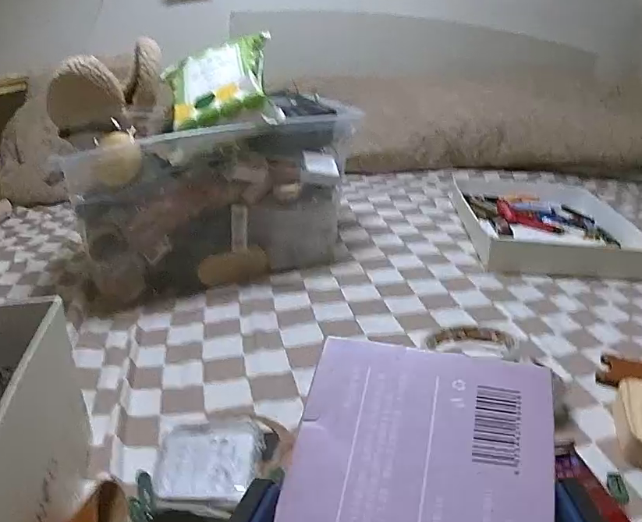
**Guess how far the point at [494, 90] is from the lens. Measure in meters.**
1.123 meters

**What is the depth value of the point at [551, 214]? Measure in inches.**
30.7 inches

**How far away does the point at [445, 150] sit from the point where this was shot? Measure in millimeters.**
1056 millimeters

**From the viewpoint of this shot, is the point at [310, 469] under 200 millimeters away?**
Yes

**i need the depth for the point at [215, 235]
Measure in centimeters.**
57.3 centimeters

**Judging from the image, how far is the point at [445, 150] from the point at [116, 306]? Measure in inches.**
31.0 inches

